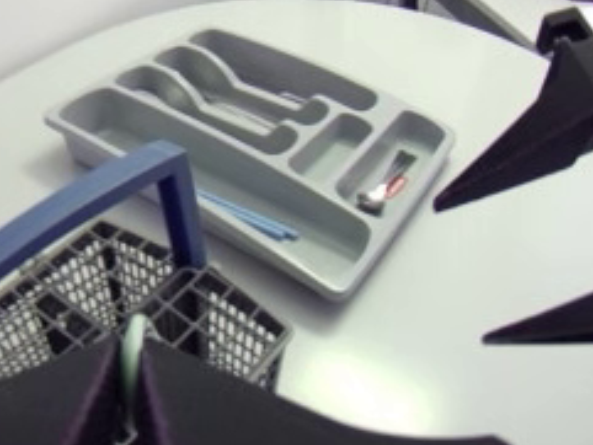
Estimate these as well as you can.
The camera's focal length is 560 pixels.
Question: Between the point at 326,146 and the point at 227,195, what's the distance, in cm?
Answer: 12.0

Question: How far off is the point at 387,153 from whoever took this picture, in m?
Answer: 0.607

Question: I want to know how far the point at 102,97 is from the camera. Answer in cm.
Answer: 57.5

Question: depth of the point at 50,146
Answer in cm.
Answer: 58.2

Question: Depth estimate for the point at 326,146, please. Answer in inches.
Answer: 23.0

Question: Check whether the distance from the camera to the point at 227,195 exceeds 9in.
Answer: yes

